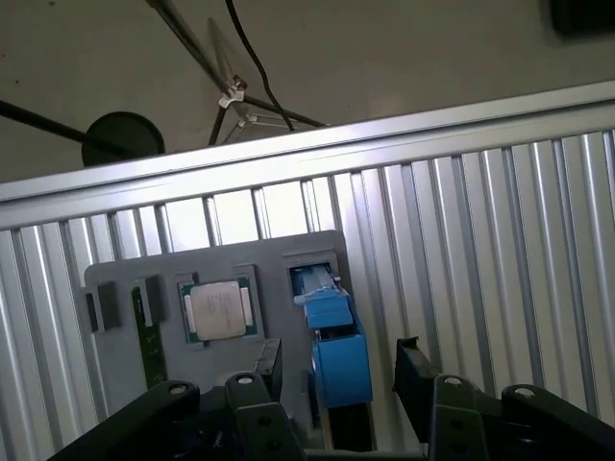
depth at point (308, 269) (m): 0.285
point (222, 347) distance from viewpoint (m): 0.293
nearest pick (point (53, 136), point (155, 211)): point (155, 211)
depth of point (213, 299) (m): 0.286
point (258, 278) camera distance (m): 0.292
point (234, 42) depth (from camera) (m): 1.125
